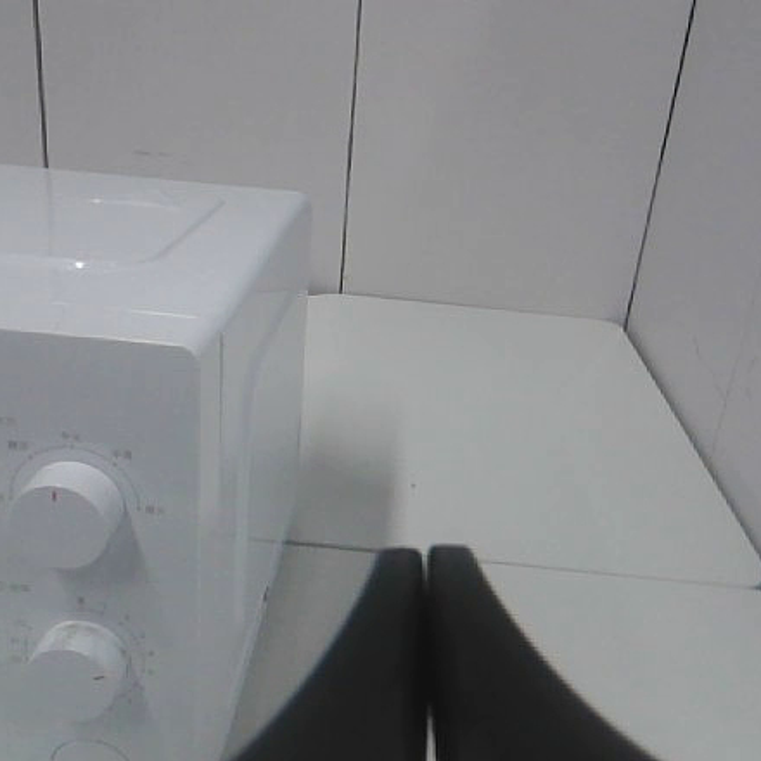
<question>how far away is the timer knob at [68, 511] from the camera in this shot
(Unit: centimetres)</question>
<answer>30.7 centimetres from the camera.</answer>
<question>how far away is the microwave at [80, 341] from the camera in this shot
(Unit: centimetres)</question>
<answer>29.2 centimetres from the camera.</answer>
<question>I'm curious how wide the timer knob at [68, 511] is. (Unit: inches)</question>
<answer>About 1.4 inches, judging by the image.</answer>
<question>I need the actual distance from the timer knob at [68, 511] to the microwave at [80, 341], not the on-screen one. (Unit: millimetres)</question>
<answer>Roughly 62 millimetres in a straight line.</answer>
